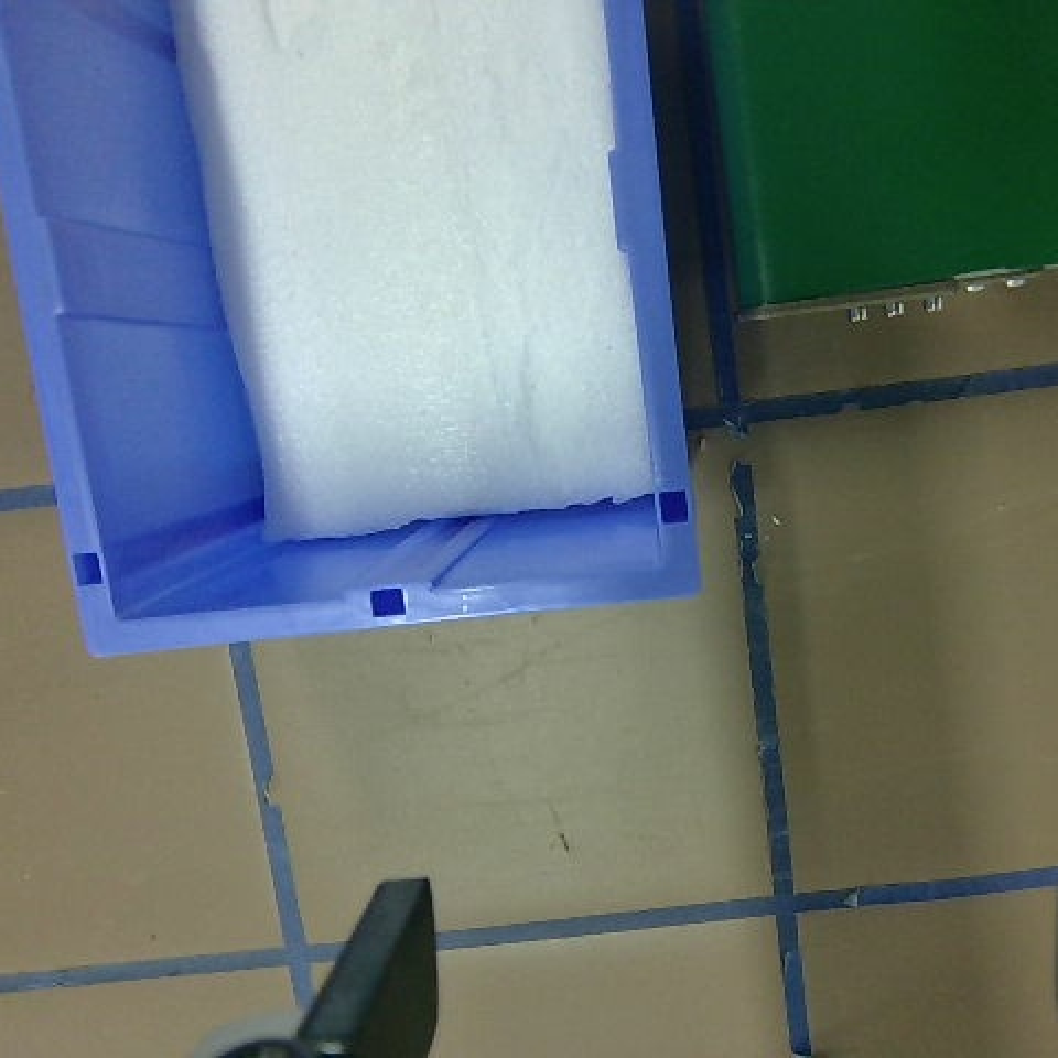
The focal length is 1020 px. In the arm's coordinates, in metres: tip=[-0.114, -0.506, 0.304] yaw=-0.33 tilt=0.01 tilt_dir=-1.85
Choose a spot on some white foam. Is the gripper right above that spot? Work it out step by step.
White foam: at (424, 270)
Going straight down, the gripper lands at: (690, 575)
Offset right in the picture: about -0.102 m
Offset up in the picture: about 0.132 m
Picture right, in the arm's axes = (cos(yaw), sin(yaw)) = (cos(-0.33), sin(-0.33)) = (0.946, -0.324)
Picture up, in the arm's axes = (-sin(yaw), cos(yaw)) = (0.324, 0.946)
Move = offset right * picture right + offset up * picture up = -0.102 * (0.946, -0.324) + 0.132 * (0.324, 0.946) = (-0.054, 0.158) m
Goal = tip + move = (-0.114, -0.506) + (-0.054, 0.158) = (-0.168, -0.348) m
Distance to move = sqrt((-0.054)^2 + 0.158^2) = 0.167 m
Lined up (within 0.02 m)? 0.167 >= 0.02, so no
